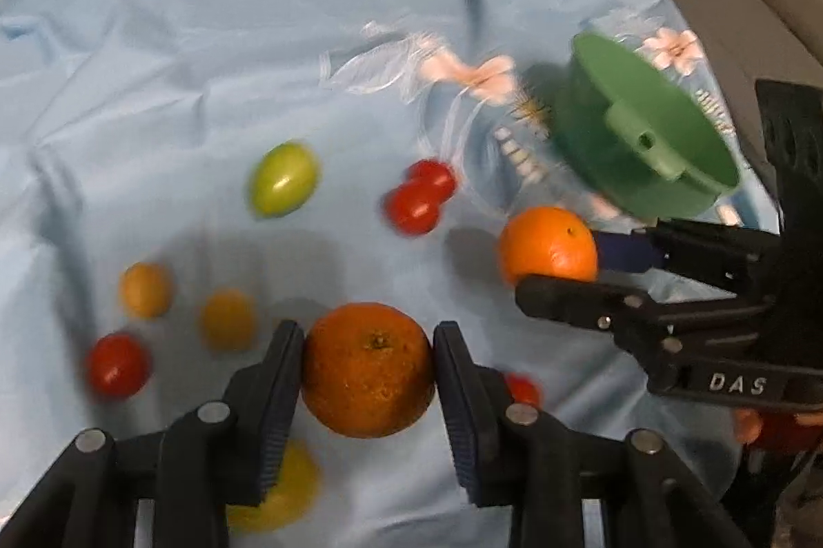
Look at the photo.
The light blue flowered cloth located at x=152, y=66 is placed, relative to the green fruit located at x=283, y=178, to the left in this shot.
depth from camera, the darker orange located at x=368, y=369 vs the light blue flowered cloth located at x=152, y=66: closer
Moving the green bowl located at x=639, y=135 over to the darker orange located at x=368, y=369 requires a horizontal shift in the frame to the left.
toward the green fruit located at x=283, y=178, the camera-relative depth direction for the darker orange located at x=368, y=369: farther
